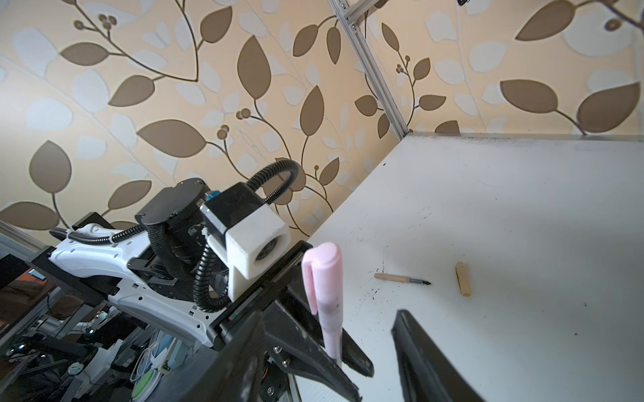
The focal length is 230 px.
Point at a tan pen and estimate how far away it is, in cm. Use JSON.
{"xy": [396, 278], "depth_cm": 46.7}
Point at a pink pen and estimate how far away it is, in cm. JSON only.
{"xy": [327, 274], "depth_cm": 8.7}
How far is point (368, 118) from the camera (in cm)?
85.7
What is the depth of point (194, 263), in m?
0.214
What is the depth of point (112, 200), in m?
0.596
